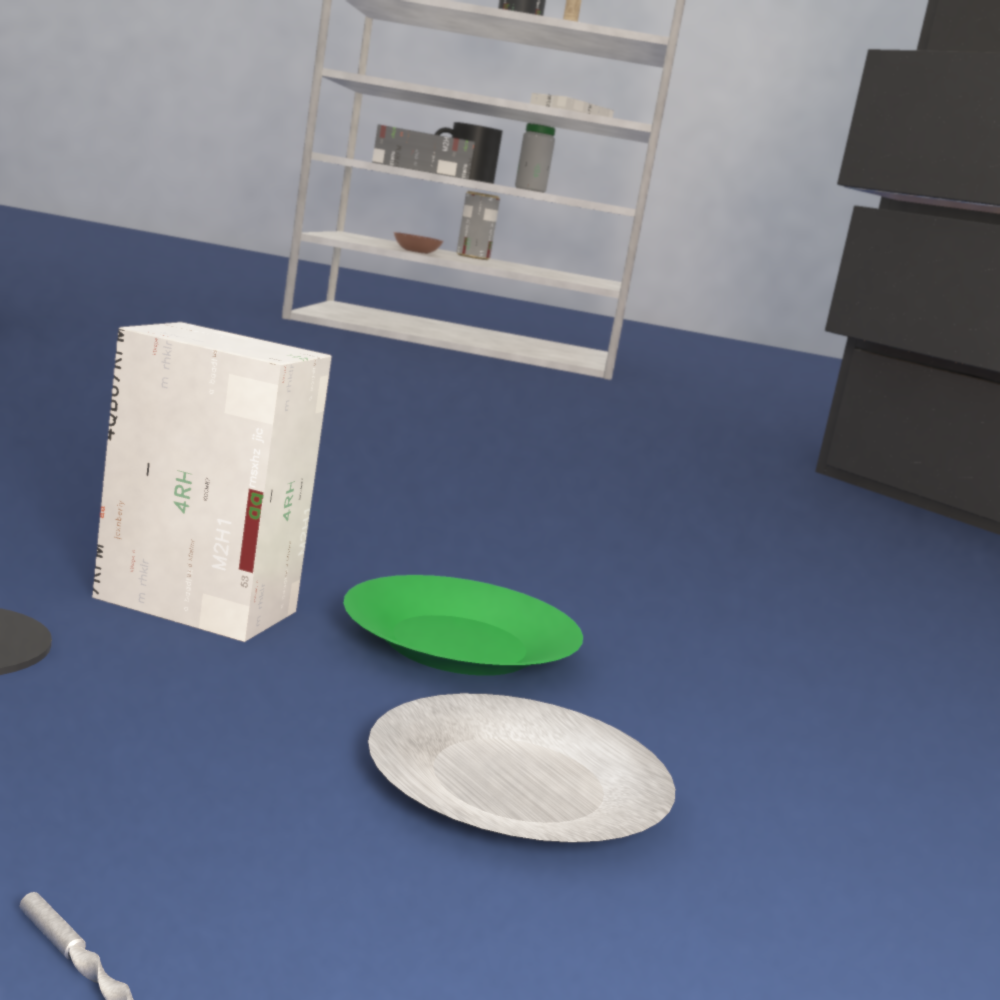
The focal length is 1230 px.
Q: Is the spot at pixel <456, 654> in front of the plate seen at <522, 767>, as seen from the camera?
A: No.
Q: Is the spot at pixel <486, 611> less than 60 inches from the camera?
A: Yes.
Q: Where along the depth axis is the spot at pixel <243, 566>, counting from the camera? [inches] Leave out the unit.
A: 27.9
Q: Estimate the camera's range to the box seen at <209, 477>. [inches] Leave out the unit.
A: 27.7
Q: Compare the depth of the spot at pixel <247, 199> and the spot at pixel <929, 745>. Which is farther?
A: spot at pixel <247, 199>
